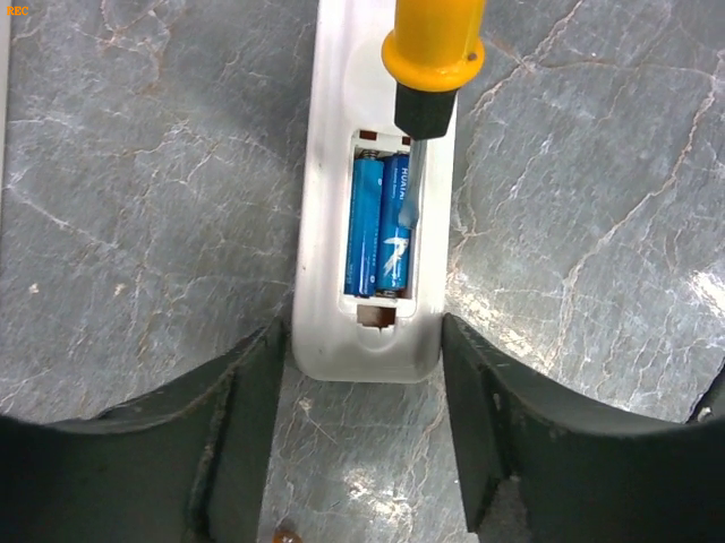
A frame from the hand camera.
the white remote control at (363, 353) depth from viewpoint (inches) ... 5.3
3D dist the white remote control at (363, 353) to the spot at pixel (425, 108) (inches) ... 2.9
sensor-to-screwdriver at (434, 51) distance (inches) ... 3.1
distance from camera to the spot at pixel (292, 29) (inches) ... 6.1
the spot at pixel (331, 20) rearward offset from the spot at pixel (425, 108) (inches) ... 1.8
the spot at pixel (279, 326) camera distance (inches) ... 5.6
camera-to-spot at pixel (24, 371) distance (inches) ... 5.6
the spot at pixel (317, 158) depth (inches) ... 5.3
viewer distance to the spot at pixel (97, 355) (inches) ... 5.7
